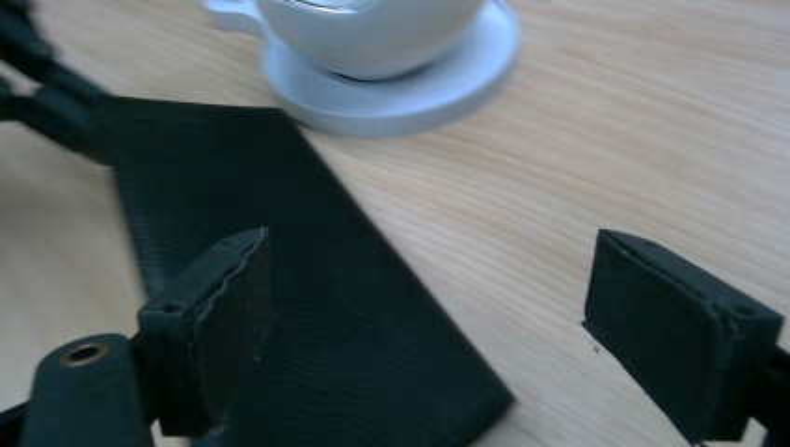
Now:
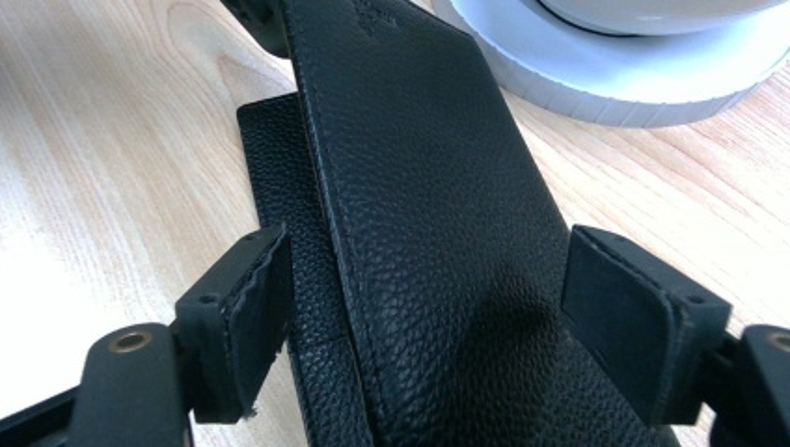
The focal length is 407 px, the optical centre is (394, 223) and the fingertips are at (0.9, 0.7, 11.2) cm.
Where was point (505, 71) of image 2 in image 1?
[321, 121]
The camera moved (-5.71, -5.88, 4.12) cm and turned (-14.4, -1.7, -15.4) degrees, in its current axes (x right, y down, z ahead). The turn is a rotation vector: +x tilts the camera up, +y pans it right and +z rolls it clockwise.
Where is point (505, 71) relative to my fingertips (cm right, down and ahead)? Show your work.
Same point in image 1: (321, 121)
Lens distortion: small
Corrected for the turn = (321, 121) rotated by (14.4, 1.7, 15.4) degrees = (374, -12)
Shift in x = 374 - 505 = -131 px
Pixels from centre = 374 - 394 = -20 px
Depth = (focal length × move right - pixels from centre × move ahead) / shift = (407 × (-5.71) - (-20) × 4.12) / (-131) = (-2323.97 - (-82.4)) / (-131) = -2241.57 / (-131) = 17.1 cm
Right of the camera = (x - centre x) × depth / focal length = (505 - 394) × 17.1 / 407 = 4.7 cm
Down from the camera = (y - centre y) × depth / focal length = (71 - 223) × 17.1 / 407 = -6.4 cm
From the fingertips = (right, down, depth) - fingertips = (4.7, -6.4, 17.1) - (0.9, 0.7, 11.2) = (3.8, -7.1, 5.9) cm
If I closed now, would that point be between the fingertips? no
